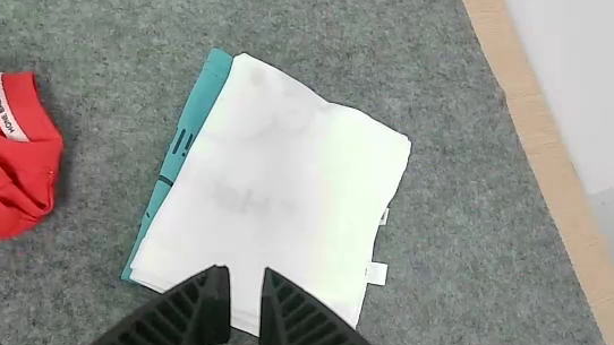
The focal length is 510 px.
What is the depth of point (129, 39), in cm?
37.1
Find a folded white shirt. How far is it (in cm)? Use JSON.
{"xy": [288, 174], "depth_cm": 33.3}
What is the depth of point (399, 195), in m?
0.40
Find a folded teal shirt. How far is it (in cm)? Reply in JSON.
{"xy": [186, 119], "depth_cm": 34.1}
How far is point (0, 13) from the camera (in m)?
0.35
